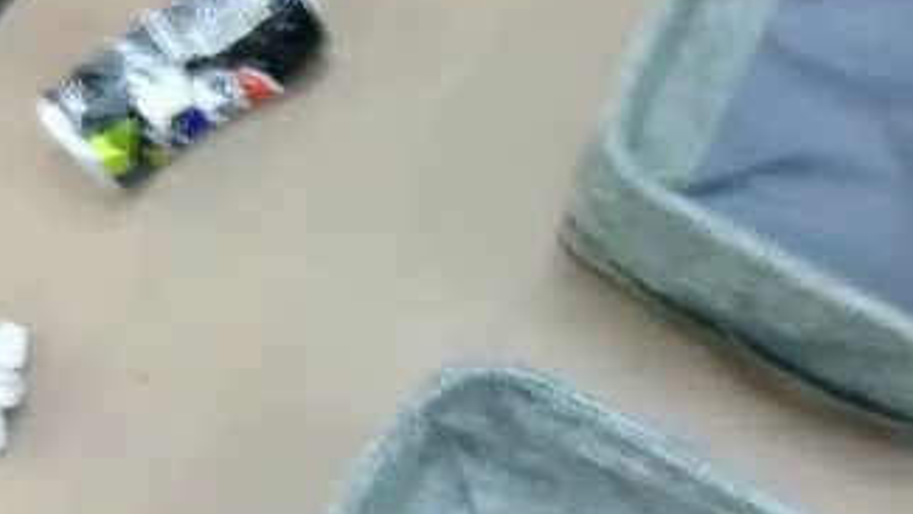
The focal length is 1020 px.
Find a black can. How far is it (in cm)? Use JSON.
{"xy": [186, 71], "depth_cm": 39.1}
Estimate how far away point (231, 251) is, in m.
0.403
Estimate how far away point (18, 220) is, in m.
0.419
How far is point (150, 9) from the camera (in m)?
0.445
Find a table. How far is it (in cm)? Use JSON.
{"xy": [380, 214], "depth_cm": 39.9}
